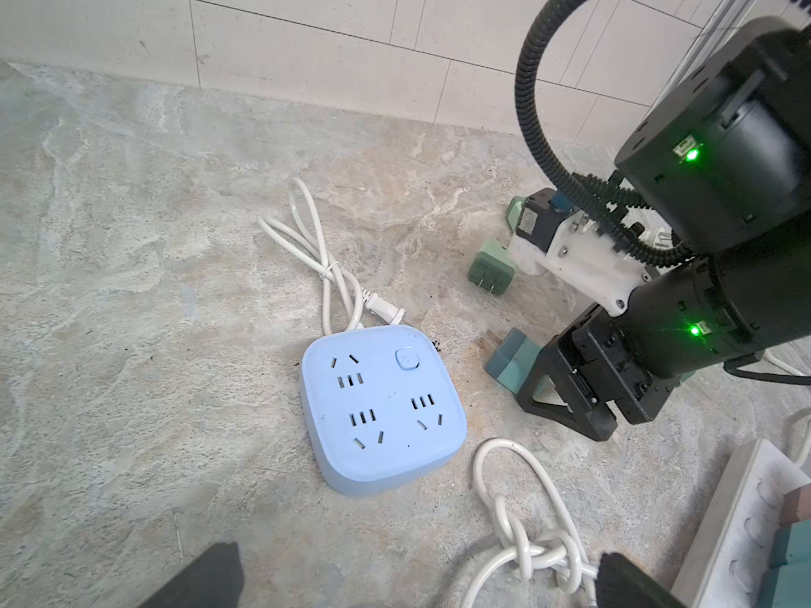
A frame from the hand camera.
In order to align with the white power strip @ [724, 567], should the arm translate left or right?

right

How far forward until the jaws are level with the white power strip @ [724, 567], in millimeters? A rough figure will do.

approximately 99 mm

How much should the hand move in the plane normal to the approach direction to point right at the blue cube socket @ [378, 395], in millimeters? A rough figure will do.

left: 24 mm, down: 51 mm

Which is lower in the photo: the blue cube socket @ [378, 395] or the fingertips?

the fingertips

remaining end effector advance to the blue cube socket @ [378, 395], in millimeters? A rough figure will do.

approximately 144 mm

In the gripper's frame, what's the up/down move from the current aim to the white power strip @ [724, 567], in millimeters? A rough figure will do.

down: 147 mm

